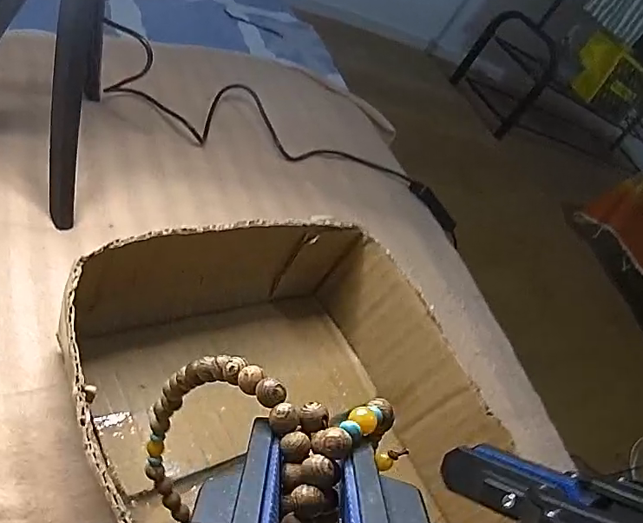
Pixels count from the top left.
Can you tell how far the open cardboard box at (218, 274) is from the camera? Approximately 10.2 inches
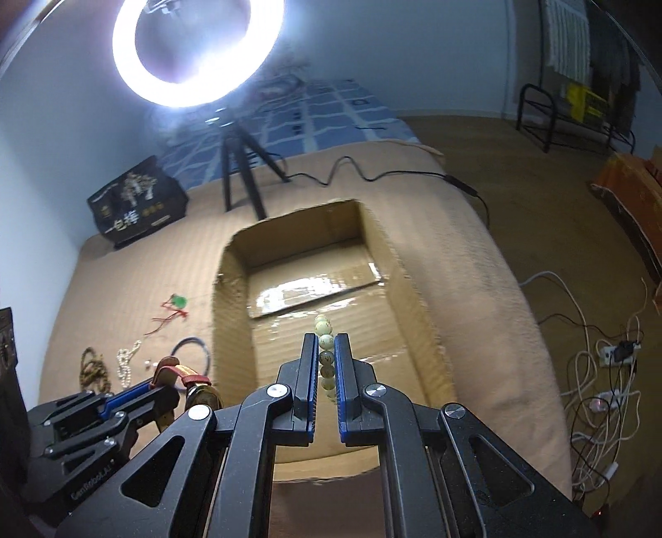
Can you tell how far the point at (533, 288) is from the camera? Approximately 21.9 inches
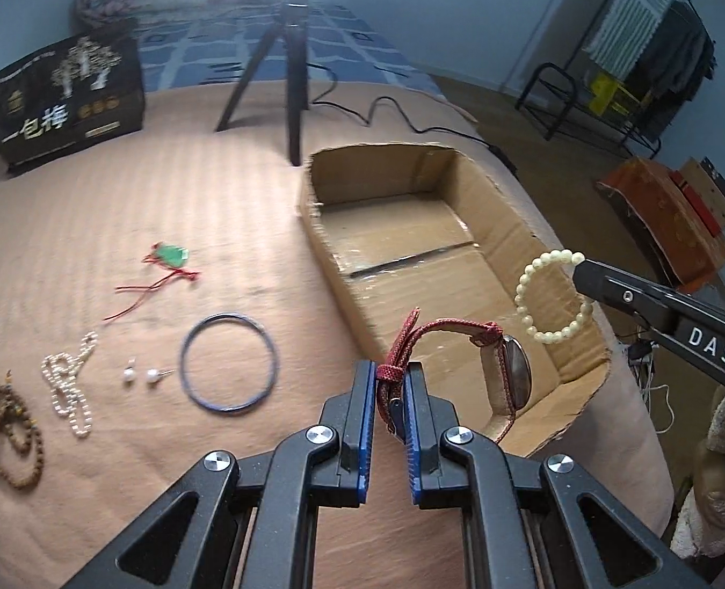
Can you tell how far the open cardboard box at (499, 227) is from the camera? Approximately 11.3 inches
